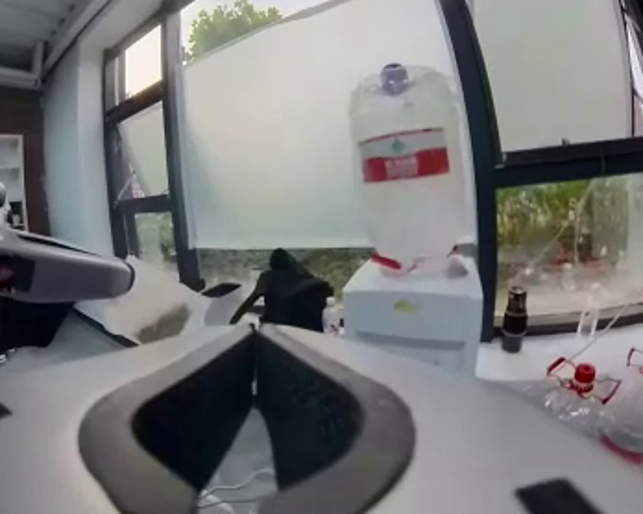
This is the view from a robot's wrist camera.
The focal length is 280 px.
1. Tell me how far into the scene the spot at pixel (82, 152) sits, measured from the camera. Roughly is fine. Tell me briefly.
Somewhere near 1.6 m.
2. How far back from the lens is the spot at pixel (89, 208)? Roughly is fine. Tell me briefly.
About 1.7 m.
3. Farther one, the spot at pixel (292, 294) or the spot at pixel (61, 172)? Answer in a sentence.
I'd go with the spot at pixel (61, 172).
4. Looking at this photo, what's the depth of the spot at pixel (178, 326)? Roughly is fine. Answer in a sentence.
It's about 0.2 m away.
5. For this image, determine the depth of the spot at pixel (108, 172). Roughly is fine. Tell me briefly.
Estimated at 1.8 m.
